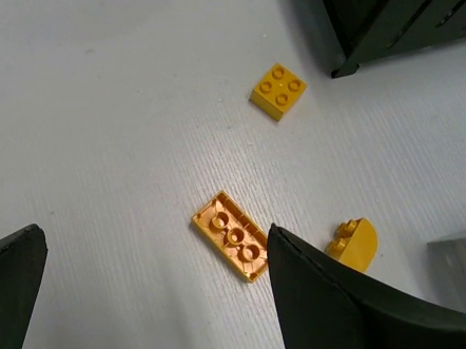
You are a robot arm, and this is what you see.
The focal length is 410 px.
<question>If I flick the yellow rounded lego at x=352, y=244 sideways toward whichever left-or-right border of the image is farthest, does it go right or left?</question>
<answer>left</answer>
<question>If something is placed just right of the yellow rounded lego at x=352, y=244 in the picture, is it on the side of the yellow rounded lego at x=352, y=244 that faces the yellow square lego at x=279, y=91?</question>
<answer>no</answer>
